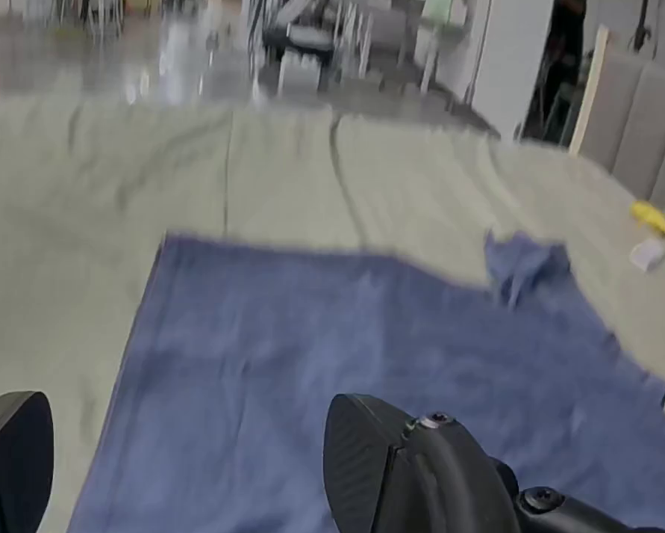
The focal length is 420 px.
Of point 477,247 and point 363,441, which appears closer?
point 363,441

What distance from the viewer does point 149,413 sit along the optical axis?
0.927 ft

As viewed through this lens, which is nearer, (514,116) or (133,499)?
(133,499)

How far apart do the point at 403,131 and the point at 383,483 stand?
0.964 meters

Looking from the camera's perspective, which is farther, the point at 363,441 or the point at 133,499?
the point at 133,499

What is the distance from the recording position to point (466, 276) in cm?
53.8

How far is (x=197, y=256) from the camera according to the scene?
442 millimetres

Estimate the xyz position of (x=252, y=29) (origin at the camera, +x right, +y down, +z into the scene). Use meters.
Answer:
(-0.860, -2.972, 4.751)

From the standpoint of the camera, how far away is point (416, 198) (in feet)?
2.261

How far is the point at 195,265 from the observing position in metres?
0.429

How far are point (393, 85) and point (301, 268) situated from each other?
12.768ft

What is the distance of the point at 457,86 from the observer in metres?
3.680

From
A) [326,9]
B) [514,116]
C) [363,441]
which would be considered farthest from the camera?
[326,9]

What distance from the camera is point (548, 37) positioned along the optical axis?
2.323 m

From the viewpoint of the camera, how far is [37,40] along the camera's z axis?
12.000 feet

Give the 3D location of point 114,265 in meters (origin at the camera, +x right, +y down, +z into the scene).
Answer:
(-0.221, 0.002, 0.395)

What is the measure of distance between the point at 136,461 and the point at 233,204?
0.369 metres

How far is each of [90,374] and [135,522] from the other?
0.419 ft

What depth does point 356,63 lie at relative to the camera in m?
4.038

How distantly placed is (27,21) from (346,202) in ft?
22.055

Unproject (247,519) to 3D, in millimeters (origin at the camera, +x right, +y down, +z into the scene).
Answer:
(-43, 165, 246)

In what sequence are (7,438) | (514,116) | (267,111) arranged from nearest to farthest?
(7,438) → (267,111) → (514,116)

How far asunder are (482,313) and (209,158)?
467mm
